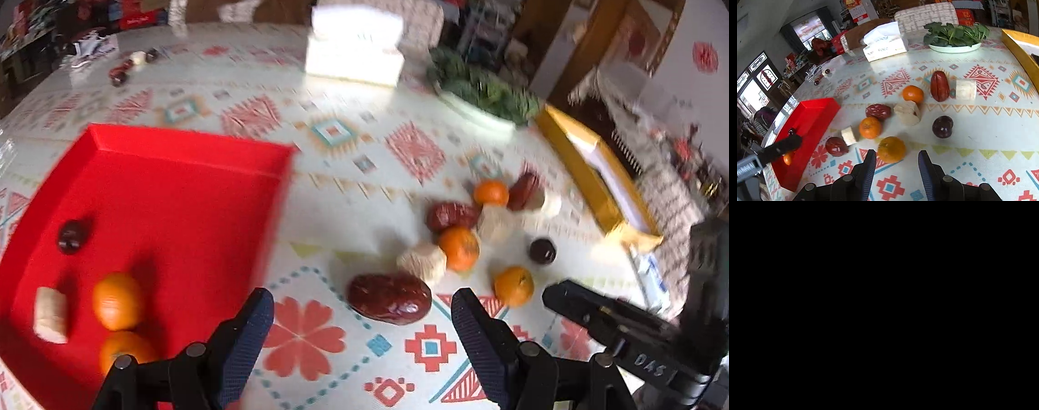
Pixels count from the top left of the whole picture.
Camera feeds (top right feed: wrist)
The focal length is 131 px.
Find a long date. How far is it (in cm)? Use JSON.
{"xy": [939, 89], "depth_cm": 17.8}
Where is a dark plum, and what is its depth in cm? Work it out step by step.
Position in the image: (942, 129)
Opposite edges: (941, 138), (944, 115)
Size in pixels = sqrt((944 - 941)**2 + (138 - 115)**2) = 23 px
Physical size ~ 2.8 cm
Depth = focal length * physical size / size in pixels = 131 * 2.8 / 23 = 15.9 cm
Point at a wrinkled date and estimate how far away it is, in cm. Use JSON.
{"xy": [878, 111], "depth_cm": 20.3}
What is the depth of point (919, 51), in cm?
35.0
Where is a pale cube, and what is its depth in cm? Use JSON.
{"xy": [849, 136], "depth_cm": 18.8}
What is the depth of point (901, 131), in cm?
19.2
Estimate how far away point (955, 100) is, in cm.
19.1
